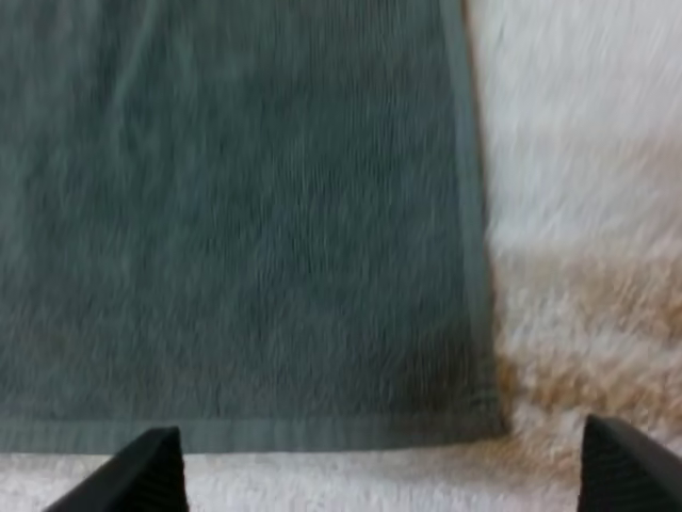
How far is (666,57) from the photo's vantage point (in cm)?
23.0

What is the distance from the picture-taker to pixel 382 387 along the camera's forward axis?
25.1 centimetres

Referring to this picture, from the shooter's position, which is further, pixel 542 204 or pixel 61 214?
pixel 61 214

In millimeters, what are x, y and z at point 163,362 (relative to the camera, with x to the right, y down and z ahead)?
(-80, 42, 283)

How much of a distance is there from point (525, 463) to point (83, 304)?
20.1 centimetres

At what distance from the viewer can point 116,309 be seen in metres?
0.291

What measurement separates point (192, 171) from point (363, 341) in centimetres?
10.5

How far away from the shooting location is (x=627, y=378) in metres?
0.226

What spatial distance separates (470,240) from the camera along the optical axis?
24.4 cm

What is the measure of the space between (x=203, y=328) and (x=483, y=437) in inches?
4.85

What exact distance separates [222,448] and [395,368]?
0.272ft

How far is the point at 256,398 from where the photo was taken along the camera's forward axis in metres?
0.269

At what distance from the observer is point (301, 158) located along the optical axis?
0.871 ft

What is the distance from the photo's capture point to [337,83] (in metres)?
0.263

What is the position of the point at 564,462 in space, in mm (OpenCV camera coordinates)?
(76, 69, 230)

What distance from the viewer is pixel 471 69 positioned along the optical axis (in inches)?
9.84

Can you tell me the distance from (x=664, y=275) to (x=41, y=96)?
282mm

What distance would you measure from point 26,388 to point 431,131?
0.716 feet

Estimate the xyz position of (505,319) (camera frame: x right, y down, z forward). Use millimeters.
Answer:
(58, 20, 239)

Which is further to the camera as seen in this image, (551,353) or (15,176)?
(15,176)

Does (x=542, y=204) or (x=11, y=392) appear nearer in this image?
(x=542, y=204)
